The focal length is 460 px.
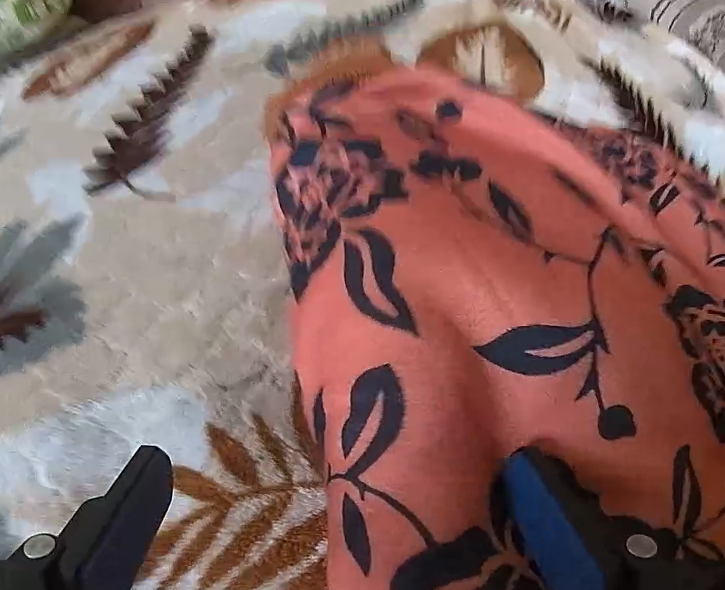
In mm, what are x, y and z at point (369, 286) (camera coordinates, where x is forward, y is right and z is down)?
(124, 2, -2)

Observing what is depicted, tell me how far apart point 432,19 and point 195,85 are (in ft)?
0.758

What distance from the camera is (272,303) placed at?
192 millimetres

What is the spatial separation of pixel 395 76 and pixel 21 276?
21.6 centimetres

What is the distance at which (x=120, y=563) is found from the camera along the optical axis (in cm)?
7.1

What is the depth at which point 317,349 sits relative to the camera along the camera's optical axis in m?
0.128

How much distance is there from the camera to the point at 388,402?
10.7cm

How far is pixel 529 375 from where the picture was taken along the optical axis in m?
0.111

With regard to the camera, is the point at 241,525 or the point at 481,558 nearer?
the point at 481,558

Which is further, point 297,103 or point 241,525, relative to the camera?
point 297,103

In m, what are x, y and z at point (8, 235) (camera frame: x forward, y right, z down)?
(0.214, -0.209, -0.040)

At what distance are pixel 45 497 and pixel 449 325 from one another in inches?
6.22

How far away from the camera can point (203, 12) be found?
1.295 ft

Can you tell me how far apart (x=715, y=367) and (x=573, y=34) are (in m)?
0.396

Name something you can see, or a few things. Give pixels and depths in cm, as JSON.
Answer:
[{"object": "leaf-print blanket", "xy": [52, 275], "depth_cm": 19.8}]

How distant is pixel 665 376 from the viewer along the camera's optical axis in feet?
0.372

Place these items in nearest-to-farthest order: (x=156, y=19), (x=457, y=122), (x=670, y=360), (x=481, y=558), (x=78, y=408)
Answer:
(x=481, y=558) < (x=670, y=360) < (x=78, y=408) < (x=457, y=122) < (x=156, y=19)

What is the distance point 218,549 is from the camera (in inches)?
5.14
